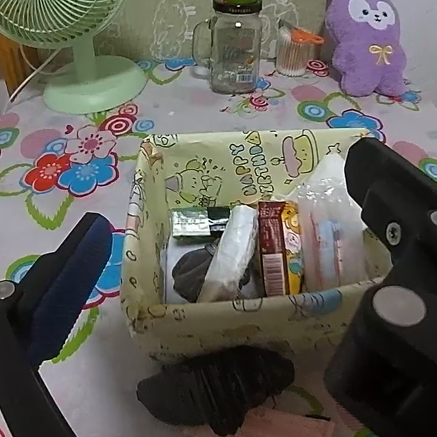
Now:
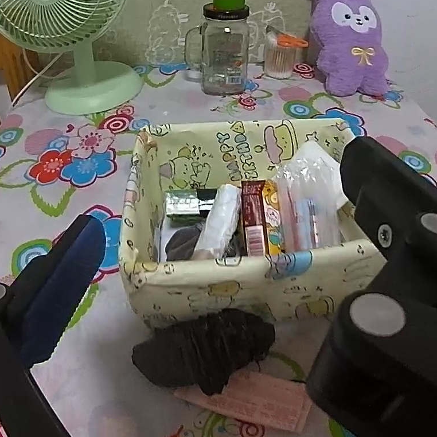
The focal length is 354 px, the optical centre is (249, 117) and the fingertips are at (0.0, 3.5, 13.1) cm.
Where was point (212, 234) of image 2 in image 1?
[225, 262]
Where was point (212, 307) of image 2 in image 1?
[226, 345]
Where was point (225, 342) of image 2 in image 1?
[240, 383]
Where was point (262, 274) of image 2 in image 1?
[285, 317]
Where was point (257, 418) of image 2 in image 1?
out of view
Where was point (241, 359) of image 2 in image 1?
[257, 399]
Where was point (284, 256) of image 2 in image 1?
[309, 294]
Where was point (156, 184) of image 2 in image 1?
[162, 200]
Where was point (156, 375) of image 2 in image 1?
[163, 413]
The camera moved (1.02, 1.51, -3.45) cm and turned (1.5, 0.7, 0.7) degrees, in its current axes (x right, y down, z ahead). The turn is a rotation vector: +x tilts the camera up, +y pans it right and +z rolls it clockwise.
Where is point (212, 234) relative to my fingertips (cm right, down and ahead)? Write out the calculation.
In image 1: (225, 262)
Lens distortion: too large to triangulate
Depth by eye ≈ 25.1 cm
Right of the camera ≈ -2.7 cm
Down from the camera ≈ 8.6 cm
From the fingertips = (right, down, depth) - fingertips = (-2.7, 8.6, 25.1) - (0.0, 3.5, 13.1) = (-2.7, 5.1, 12.0) cm
Between the fingers? no
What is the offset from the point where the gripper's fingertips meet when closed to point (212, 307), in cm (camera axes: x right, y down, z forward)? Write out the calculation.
In image 1: (226, 345)
Lens distortion: too large to triangulate
Depth by eye ≈ 20.9 cm
Right of the camera ≈ -2.4 cm
Down from the camera ≈ 12.5 cm
From the fingertips = (right, down, depth) - fingertips = (-2.4, 12.5, 20.9) - (0.0, 3.5, 13.1) = (-2.4, 9.0, 7.8) cm
Between the fingers? no
